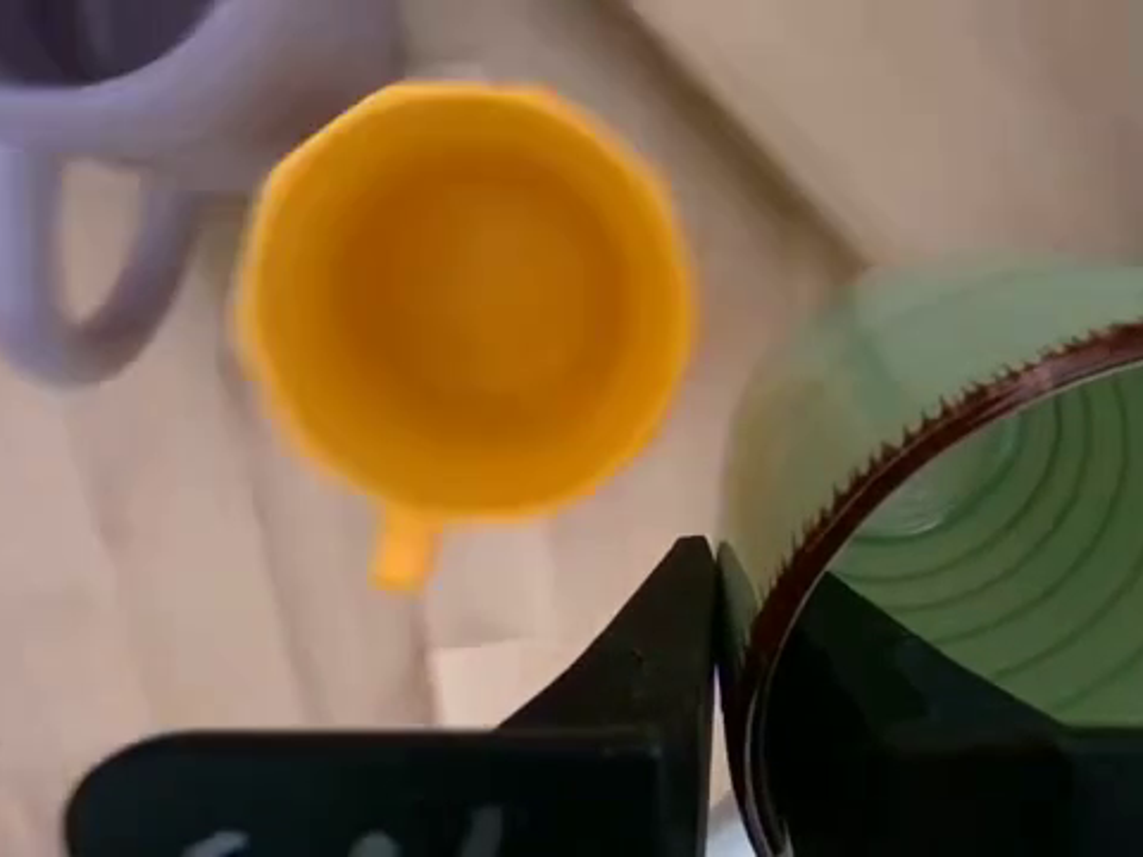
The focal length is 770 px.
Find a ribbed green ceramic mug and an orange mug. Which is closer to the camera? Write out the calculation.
Ribbed green ceramic mug: at (1091, 463), depth ~ 13.6 cm
Orange mug: at (467, 286), depth ~ 23.5 cm
Depths: 13.6 < 23.5
Closer to the camera: ribbed green ceramic mug
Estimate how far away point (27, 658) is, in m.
0.24
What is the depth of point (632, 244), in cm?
18.2
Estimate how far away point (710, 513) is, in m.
0.28
